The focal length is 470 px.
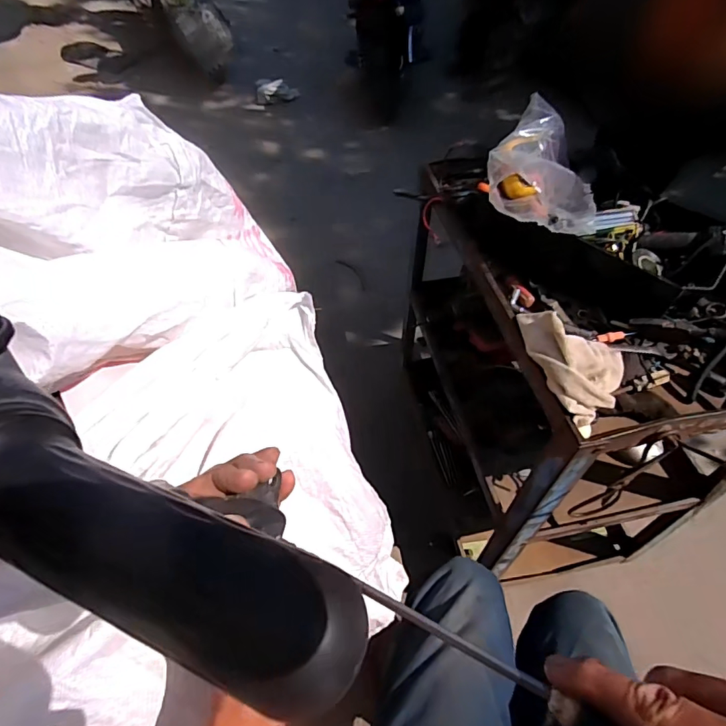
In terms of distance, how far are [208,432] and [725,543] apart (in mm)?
1343

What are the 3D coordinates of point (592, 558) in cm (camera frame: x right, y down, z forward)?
(50.9, 43.5, 101.9)

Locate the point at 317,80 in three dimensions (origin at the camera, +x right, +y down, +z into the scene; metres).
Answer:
(-0.210, -1.322, 2.254)

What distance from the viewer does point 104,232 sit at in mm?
362

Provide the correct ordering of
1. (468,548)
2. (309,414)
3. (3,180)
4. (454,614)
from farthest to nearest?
(468,548) > (454,614) > (309,414) > (3,180)

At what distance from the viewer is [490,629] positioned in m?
0.602

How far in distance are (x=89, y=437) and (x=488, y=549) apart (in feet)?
2.234

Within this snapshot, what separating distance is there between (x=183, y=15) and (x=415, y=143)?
43.70 inches

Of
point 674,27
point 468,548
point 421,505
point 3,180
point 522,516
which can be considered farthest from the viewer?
point 674,27

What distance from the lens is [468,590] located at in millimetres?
624

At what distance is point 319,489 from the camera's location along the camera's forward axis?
1.463ft

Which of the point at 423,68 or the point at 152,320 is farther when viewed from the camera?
the point at 423,68

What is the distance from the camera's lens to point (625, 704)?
0.599ft

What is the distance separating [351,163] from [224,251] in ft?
6.113

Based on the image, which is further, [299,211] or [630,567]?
[299,211]

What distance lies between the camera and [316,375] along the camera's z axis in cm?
52.1

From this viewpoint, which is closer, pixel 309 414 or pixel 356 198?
pixel 309 414

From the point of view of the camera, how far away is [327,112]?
7.538 ft

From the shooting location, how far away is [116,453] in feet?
1.036

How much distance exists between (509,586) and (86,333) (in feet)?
3.536

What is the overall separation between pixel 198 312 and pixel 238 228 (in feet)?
0.812

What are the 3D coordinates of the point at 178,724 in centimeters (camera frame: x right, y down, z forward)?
(-13.3, 26.1, 34.1)

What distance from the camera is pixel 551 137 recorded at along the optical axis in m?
0.698
